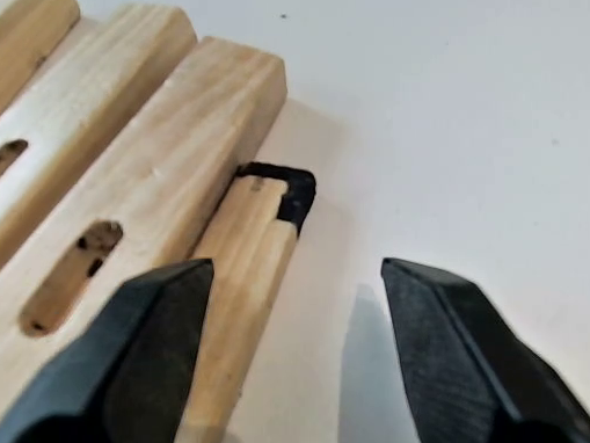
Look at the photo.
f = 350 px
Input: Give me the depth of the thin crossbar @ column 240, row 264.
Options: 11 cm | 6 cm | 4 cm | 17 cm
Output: 11 cm
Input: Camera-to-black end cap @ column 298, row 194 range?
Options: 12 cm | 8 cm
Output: 12 cm
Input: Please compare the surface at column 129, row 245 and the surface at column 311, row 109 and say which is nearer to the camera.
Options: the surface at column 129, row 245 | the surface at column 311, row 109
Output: the surface at column 129, row 245
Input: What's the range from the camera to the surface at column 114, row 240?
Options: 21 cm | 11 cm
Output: 11 cm
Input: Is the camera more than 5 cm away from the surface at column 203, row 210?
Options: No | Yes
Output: Yes
